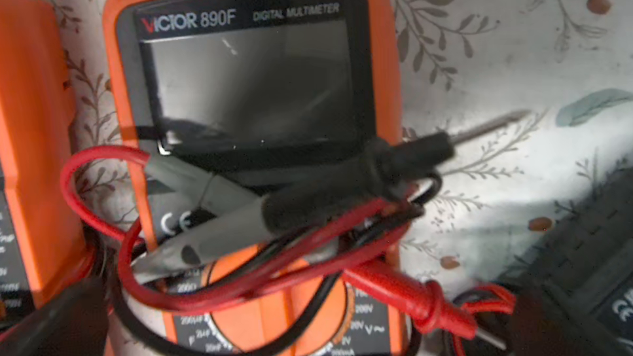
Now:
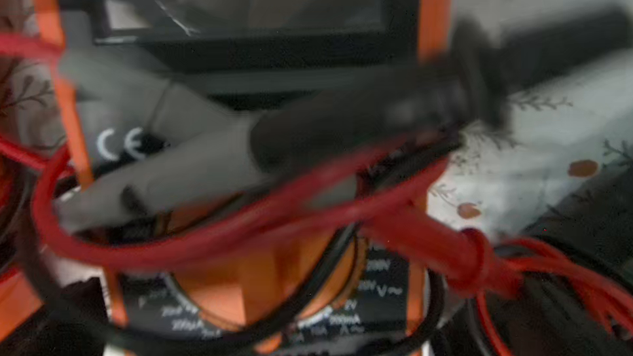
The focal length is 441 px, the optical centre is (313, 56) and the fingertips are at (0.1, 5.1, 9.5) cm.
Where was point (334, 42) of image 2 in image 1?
[321, 147]
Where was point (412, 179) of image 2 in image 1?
[379, 240]
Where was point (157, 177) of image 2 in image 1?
[201, 241]
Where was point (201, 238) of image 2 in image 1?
[230, 287]
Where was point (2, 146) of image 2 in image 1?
[102, 226]
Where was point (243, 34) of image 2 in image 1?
[260, 145]
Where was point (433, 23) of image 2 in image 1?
[387, 129]
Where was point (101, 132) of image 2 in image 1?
[163, 215]
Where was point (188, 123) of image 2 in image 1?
[224, 203]
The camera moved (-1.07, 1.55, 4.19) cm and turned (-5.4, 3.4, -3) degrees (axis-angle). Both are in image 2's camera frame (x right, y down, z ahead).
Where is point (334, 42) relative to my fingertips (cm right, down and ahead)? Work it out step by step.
Same point in image 1: (321, 147)
Lens distortion: small, but non-square pixels can throw off triangulation
Depth: about 8.9 cm
Right of the camera = (x - centre x) * depth / focal length = (334 - 313) * 8.9 / 441 = 0.4 cm
Down from the camera = (y - centre y) * depth / focal length = (42 - 56) * 8.9 / 441 = -0.3 cm
From the fingertips = (right, down, depth) - fingertips = (0.4, -0.3, 8.9) - (0.1, 5.1, 9.5) = (0.3, -5.4, -0.6) cm
Would the fingertips close on that exact spot? no
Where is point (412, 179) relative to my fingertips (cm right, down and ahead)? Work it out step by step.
Same point in image 1: (379, 240)
Lens distortion: small
With the camera's turn undone = (379, 240) rotated by (5.4, -3.4, 3) degrees = (342, 194)
Parallax in x = 342 - 412 = -70 px
Pixels from centre = 342 - 313 = 29 px
Depth = (focal length * move right - pixels from centre * move ahead) / parallax = (441 * (-1.07) - 29 * 4.19) / (-70) = (-471.87 - 121.51) / (-70) = -593.38 / (-70) = 8.5 cm
Right of the camera: about 1.9 cm
Down from the camera: about 2.2 cm
From the fingertips = (right, down, depth) - fingertips = (1.9, 2.2, 8.5) - (0.1, 5.1, 9.5) = (1.8, -2.9, -1.0) cm
Would the fingertips close on that exact spot? no
